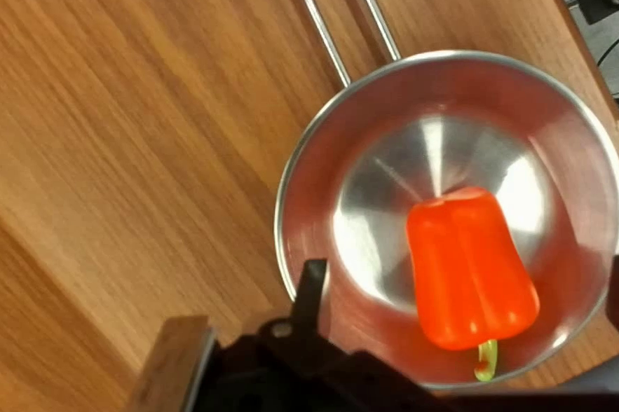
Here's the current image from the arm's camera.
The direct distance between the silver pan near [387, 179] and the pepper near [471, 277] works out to 58 mm.
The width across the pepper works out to 44 mm.
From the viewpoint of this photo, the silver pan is 221 mm away.
